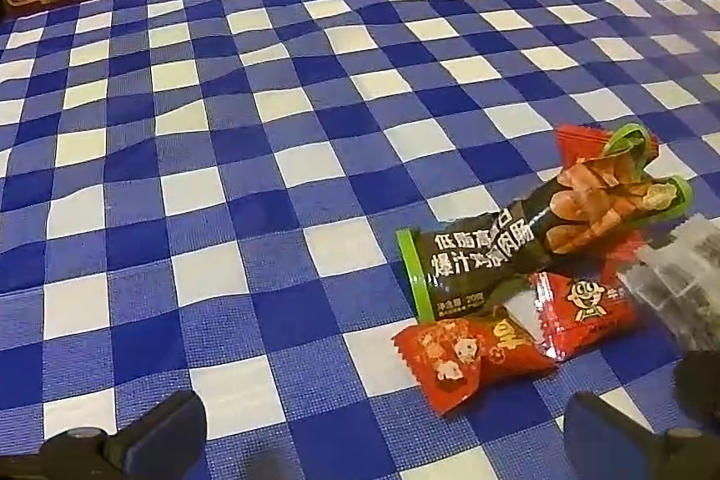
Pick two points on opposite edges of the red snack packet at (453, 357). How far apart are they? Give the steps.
True size ≈ 3.9 cm
Edges: (414, 375), (522, 328)
Size in the image = √((522 − 414)² + (375 − 328)²) = 118 px
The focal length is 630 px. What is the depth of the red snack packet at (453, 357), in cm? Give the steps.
Depth = focal length × true size / size in the image = 630 × 3.9 / 118 = 20.8 cm
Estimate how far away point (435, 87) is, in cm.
33.0
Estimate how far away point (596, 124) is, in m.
0.31
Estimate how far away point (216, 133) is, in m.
0.30
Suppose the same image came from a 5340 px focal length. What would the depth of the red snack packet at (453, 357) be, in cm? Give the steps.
Depth = focal length × true size / size in the image = 5340 × 3.9 / 118 = 176.5 cm
